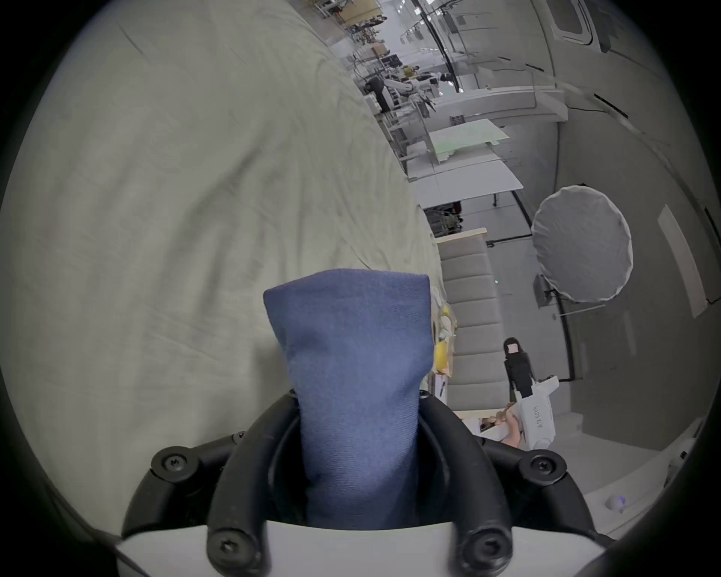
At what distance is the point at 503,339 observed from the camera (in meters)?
1.008

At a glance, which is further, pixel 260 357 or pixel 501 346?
pixel 501 346

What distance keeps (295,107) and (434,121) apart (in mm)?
5886

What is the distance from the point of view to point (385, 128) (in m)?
3.033

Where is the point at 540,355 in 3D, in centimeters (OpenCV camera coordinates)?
(568.4, 210.9, 500.0)

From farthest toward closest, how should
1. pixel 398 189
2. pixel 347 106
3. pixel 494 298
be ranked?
pixel 494 298
pixel 398 189
pixel 347 106

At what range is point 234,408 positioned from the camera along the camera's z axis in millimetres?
136

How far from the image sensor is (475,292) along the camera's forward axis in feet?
3.871

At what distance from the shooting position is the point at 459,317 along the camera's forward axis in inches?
46.35

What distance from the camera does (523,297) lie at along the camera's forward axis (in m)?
5.944

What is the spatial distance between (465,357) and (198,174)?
4.210 feet

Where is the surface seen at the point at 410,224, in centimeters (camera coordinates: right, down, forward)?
(19.5, -25.8, 80.4)

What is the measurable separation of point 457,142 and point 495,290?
3396 mm

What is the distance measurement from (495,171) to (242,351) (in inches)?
147.88

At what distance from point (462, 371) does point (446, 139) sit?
4.028 meters

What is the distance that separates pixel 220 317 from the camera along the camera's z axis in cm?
14.5

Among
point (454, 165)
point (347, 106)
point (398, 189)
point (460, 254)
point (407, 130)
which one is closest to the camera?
point (347, 106)

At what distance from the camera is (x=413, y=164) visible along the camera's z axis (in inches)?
144.89

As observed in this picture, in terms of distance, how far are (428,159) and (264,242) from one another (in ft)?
14.456

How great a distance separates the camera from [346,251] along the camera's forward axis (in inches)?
13.29

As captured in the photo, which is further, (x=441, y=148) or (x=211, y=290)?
(x=441, y=148)

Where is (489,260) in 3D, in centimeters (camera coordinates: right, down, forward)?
(82.8, -18.9, 121.6)

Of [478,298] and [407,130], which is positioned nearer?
[478,298]
